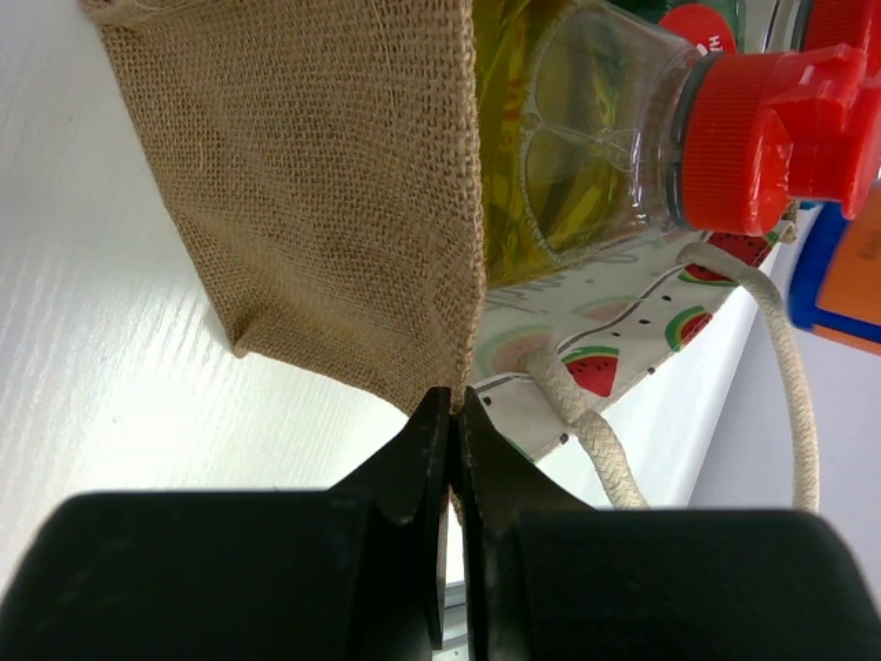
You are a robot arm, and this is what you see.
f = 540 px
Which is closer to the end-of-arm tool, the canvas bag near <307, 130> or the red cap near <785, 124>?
canvas bag
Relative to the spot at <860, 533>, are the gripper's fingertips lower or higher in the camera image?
higher
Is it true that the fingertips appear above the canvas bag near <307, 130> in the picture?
no
